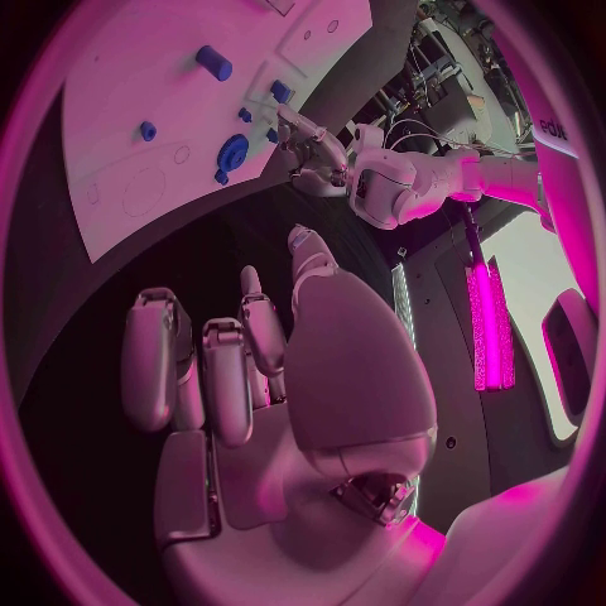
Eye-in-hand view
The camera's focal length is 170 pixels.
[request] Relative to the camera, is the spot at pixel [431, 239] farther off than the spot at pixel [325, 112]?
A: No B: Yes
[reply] B
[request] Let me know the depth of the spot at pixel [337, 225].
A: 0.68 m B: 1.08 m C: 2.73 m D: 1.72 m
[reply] D
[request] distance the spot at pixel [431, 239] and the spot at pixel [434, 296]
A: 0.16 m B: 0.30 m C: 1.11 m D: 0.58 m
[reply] C
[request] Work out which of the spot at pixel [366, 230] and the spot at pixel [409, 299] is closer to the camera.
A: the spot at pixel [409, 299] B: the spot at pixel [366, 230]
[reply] A
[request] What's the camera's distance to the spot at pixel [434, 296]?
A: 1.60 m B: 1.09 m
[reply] A
